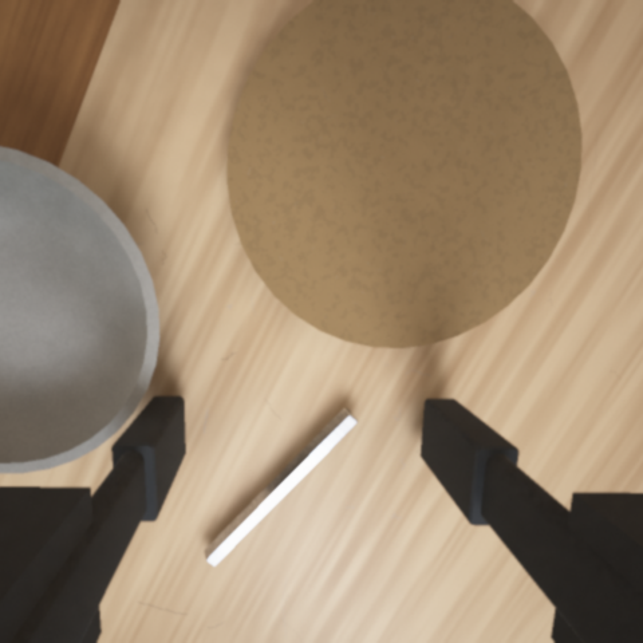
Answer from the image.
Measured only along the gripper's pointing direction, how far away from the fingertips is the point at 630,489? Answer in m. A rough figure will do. 0.01 m
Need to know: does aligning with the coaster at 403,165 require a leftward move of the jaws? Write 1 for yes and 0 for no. 0
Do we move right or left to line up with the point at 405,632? right
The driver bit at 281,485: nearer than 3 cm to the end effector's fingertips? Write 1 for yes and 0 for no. 1
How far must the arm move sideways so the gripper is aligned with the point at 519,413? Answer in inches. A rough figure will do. right by 3 in
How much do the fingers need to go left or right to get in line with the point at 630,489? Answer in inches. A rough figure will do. right by 4 in
